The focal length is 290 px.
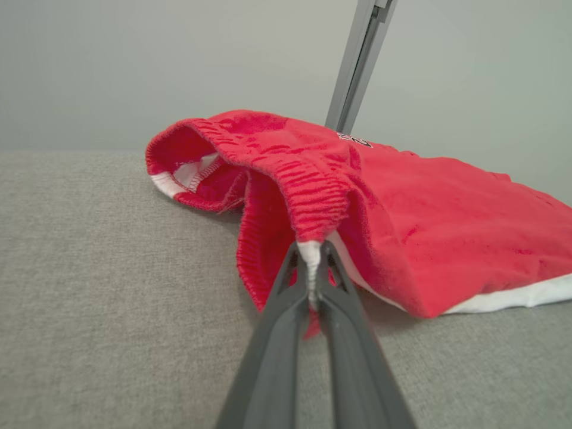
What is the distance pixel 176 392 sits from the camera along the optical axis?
112mm

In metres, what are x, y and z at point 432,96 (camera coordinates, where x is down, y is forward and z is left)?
(-0.252, 0.601, -0.312)

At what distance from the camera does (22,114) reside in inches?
18.24

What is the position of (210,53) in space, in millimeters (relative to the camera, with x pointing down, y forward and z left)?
(-244, 467, 114)

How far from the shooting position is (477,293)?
0.548 ft

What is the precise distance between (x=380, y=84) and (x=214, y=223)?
1.679ft

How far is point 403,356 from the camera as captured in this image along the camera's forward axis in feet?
0.45

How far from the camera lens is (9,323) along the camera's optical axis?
0.12 metres

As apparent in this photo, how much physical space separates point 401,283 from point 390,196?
0.09m

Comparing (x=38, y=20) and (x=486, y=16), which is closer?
(x=38, y=20)

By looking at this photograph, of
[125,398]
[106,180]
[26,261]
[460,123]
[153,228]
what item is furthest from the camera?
[460,123]

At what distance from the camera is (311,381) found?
12.0 cm

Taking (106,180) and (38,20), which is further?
(38,20)

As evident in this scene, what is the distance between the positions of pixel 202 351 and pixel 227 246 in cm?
6.4

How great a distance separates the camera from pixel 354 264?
13.5 cm

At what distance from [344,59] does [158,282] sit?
0.51 meters

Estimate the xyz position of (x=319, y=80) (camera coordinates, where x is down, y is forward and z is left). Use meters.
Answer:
(-0.240, 0.532, -0.061)

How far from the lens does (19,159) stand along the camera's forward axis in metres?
0.21

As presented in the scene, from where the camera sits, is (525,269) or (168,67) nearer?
(525,269)

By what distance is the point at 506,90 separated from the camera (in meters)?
0.62

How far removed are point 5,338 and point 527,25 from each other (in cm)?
83.3

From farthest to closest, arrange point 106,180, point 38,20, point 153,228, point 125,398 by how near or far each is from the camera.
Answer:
point 38,20 > point 106,180 > point 153,228 > point 125,398

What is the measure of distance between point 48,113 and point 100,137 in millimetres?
73
